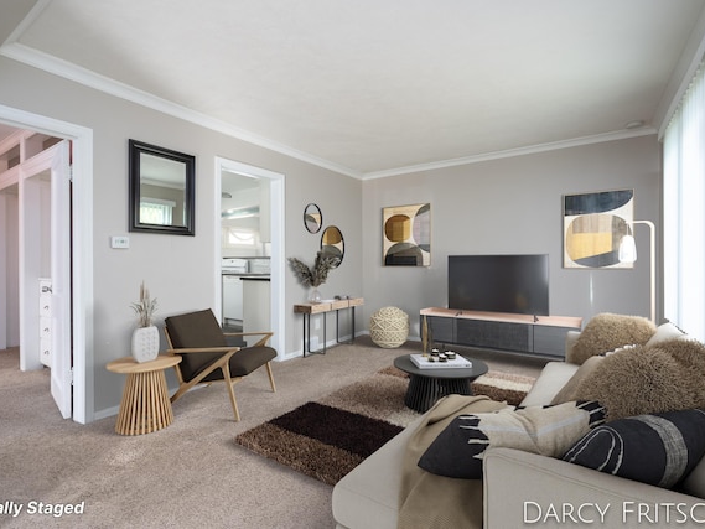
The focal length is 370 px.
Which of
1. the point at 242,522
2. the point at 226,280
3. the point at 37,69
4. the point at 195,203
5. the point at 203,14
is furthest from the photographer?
the point at 226,280

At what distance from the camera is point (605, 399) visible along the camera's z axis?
3.89 ft

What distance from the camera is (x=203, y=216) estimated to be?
11.8ft

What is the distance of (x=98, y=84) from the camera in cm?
278

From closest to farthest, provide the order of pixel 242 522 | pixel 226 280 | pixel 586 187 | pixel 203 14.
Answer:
pixel 242 522, pixel 203 14, pixel 586 187, pixel 226 280

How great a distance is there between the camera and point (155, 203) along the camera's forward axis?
320 centimetres

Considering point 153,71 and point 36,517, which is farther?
point 153,71

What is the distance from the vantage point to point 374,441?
2.40 meters

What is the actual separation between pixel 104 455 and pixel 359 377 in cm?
228

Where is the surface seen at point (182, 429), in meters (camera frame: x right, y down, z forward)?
(-1.23, 1.19, 2.64)

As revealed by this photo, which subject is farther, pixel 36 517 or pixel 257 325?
pixel 257 325

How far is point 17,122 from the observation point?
7.86 feet

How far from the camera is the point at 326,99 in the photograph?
329 centimetres

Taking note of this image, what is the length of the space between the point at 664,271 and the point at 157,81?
16.3 ft

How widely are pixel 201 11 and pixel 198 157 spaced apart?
167 cm

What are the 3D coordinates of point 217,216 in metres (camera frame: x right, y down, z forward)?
(-1.37, -0.49, 3.73)

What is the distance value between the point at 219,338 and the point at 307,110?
227cm

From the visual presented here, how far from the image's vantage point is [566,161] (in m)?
4.60

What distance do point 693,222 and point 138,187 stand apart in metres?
4.17

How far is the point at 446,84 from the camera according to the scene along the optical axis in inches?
120

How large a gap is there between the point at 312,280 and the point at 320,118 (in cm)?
207

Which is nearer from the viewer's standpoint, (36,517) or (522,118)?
(36,517)

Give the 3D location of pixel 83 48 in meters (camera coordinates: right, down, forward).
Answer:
(-1.78, -1.42, 2.40)
